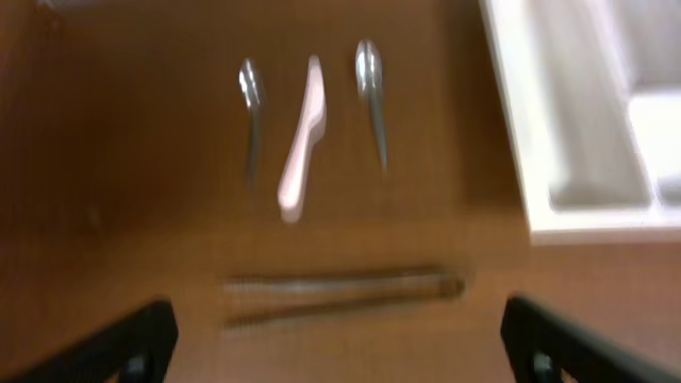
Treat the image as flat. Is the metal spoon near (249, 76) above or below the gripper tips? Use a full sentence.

In the image, the metal spoon near (249, 76) is above the gripper tips.

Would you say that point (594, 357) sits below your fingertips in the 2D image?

Yes.

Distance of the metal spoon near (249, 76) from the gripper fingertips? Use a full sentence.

From the end effector fingertips to the metal spoon near (249, 76) it is 16 inches.

